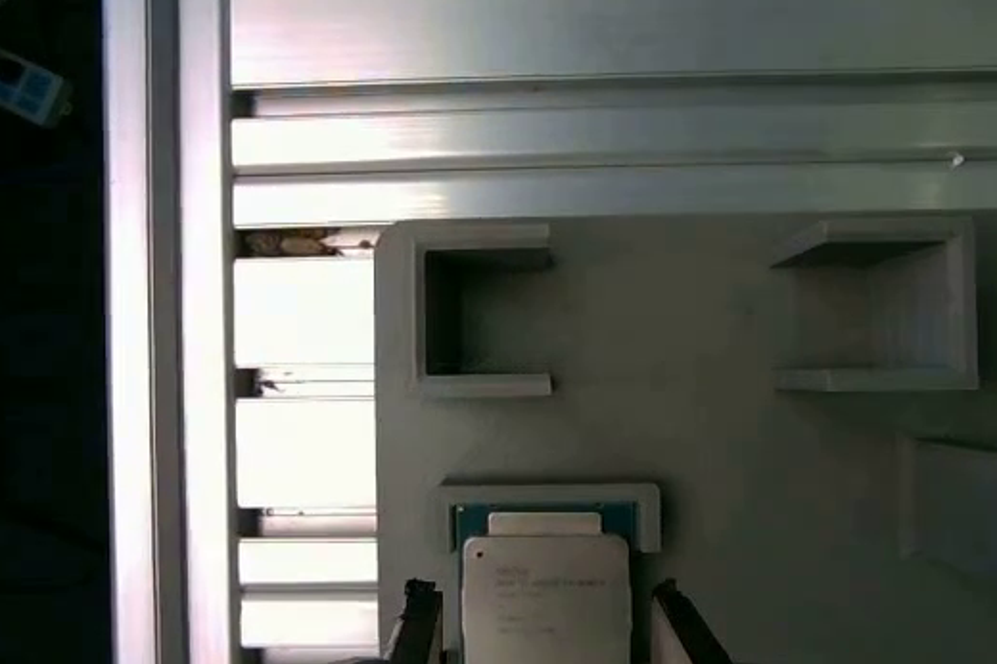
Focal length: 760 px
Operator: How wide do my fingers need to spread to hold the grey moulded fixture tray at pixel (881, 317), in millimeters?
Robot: 47 mm
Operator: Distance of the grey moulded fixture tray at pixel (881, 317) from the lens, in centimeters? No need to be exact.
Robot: 20 cm
